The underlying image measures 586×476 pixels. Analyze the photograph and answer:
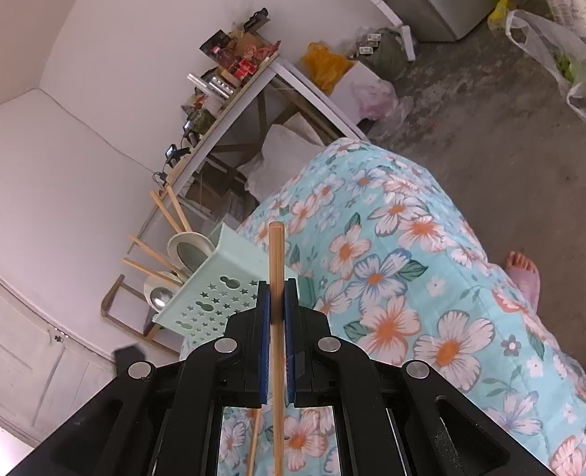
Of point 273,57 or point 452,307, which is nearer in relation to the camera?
point 452,307

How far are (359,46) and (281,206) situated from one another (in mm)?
1703

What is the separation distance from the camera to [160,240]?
7.003 feet

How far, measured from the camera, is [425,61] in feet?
4.791

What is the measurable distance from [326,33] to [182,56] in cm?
113.4

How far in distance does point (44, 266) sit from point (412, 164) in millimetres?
1985

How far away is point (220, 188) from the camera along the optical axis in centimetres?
198.8

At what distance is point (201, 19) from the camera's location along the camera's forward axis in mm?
1569

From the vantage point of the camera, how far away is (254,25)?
1.503 meters

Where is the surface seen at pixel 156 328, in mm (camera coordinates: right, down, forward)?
(-763, 522, 1394)

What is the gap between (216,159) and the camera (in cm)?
221.2

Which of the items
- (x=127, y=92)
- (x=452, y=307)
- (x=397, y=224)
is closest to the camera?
(x=452, y=307)

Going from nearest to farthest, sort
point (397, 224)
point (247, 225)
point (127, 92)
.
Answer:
point (397, 224) → point (247, 225) → point (127, 92)

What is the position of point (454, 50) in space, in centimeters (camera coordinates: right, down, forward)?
(102.4, -113.6, 123.7)

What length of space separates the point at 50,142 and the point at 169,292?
245.9cm

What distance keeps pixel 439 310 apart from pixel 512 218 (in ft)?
2.188

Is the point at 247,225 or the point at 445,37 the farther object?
the point at 445,37

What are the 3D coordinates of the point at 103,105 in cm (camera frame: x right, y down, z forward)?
(-174.6, -120.1, 195.3)

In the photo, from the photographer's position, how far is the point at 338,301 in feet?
0.968

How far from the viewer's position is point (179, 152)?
4.843 ft

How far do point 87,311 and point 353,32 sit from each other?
264.5cm

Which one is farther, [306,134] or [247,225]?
[306,134]

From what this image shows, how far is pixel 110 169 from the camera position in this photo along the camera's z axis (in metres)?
2.075
